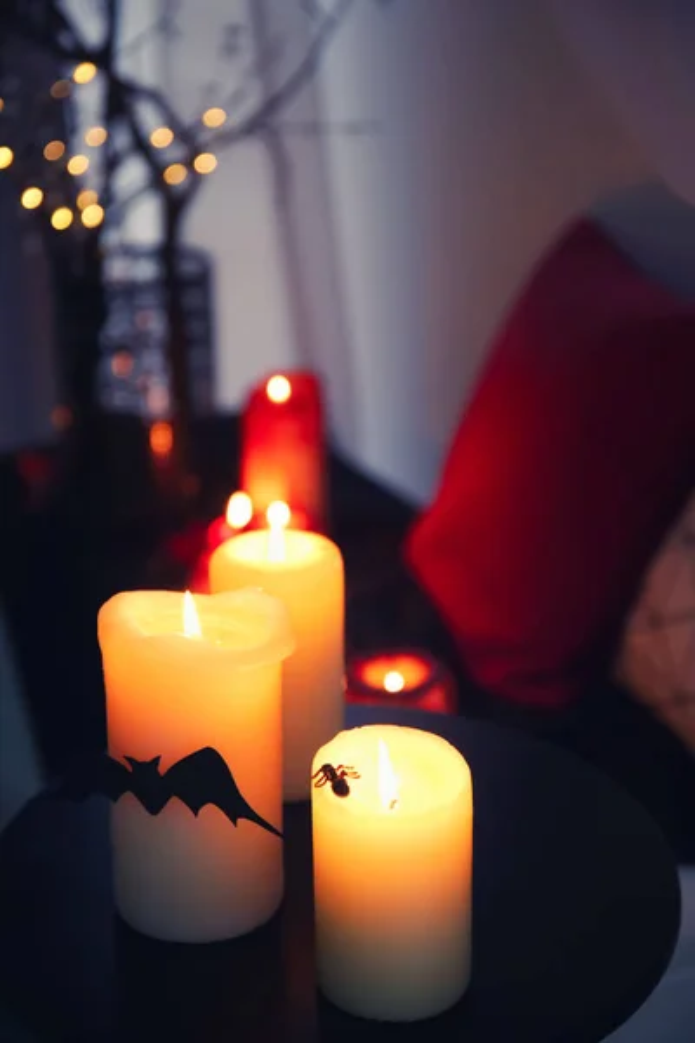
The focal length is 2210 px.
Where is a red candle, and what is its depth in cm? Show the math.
Location: (285, 449)
Endpoints: (280, 374), (292, 527)
Span in pixels = √((292 - 280)² + (527 - 374)²) = 153 px
True span ≈ 12.0 cm
Distance from the camera = focal length · true span / span in pixels = 2210 · 12.0 / 153 = 173.3 cm
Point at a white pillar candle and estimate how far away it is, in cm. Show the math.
Location: (179, 722)
Endpoints: (190, 597), (200, 941)
Span in pixels = √((200 - 190)² + (941 - 597)²) = 344 px
True span ≈ 14.8 cm
Distance from the camera = focal length · true span / span in pixels = 2210 · 14.8 / 344 = 95.1 cm
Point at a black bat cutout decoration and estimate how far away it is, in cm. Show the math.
Location: (164, 786)
Endpoints: (68, 772), (278, 830)
Span in pixels = √((278 - 68)² + (830 - 772)²) = 218 px
True span ≈ 9.1 cm
Distance from the camera = focal length · true span / span in pixels = 2210 · 9.1 / 218 = 92.3 cm
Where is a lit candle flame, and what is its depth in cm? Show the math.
Location: (386, 779)
Endpoints: (381, 739), (390, 810)
Span in pixels = √((390 - 381)² + (810 - 739)²) = 72 px
True span ≈ 3.0 cm
Distance from the camera = focal length · true span / span in pixels = 2210 · 3.0 / 72 = 92.1 cm
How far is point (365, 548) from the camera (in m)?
1.815
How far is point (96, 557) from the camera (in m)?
1.806
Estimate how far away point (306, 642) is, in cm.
105.8
